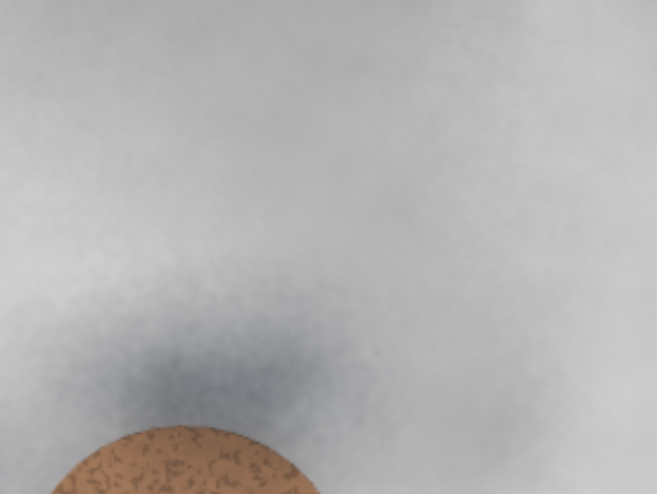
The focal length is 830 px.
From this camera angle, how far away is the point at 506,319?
0.263m

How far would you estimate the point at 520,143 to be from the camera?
26.8 centimetres

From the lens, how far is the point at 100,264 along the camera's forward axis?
246mm

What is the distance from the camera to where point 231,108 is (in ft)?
0.837

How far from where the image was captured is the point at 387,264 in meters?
0.258

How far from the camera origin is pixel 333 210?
25.7 cm
